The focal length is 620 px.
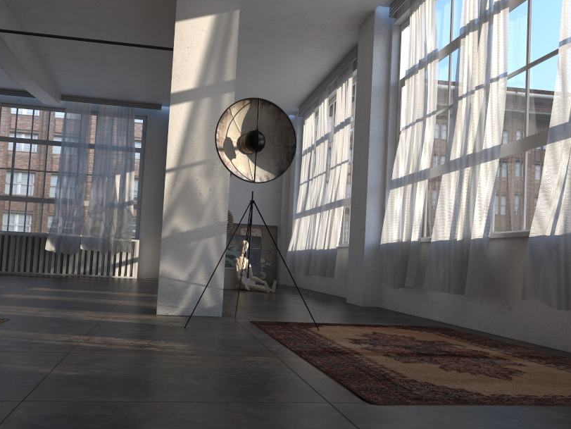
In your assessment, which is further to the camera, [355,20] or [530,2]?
[355,20]

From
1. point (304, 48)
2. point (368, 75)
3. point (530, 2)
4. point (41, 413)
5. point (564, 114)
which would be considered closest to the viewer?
point (41, 413)

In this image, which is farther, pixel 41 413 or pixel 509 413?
pixel 509 413

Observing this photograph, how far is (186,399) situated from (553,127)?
3.47m

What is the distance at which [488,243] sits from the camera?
5.51 metres

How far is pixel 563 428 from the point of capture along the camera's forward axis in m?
2.14

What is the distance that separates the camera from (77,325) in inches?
177

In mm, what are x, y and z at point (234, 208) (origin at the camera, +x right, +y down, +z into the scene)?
(-1199, -148, 14756)

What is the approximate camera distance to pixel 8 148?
13845mm

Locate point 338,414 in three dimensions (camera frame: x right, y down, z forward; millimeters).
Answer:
(187, 705, 2187)

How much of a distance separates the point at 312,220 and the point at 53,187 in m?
6.12

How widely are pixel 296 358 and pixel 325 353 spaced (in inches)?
9.6

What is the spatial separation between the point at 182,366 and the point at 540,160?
11.4 ft

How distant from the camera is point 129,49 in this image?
10.6 meters

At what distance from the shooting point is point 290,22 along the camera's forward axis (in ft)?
29.6

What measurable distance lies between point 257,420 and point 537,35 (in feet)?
14.4

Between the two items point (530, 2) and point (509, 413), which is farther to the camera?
point (530, 2)

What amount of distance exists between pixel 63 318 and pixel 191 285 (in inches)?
46.4

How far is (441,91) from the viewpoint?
6976 mm

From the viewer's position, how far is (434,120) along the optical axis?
685 cm

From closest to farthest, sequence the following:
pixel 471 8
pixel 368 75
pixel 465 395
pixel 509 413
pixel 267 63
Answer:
pixel 509 413
pixel 465 395
pixel 471 8
pixel 368 75
pixel 267 63

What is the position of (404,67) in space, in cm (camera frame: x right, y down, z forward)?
(155, -192, 817)

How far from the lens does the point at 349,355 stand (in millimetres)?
3603
